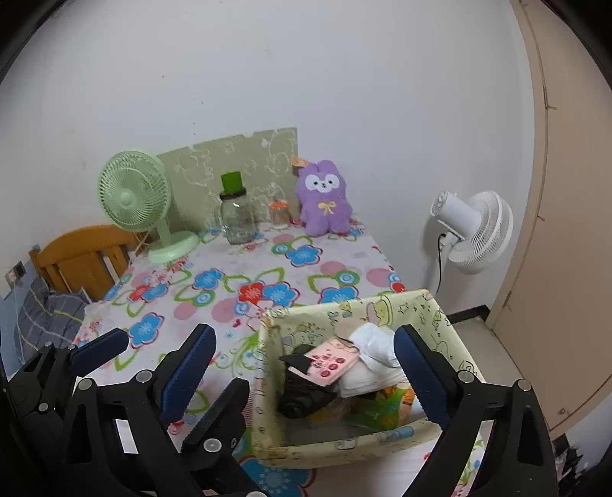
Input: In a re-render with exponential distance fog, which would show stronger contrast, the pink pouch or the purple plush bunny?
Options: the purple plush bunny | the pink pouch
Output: the pink pouch
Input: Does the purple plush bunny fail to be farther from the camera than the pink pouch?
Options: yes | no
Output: no
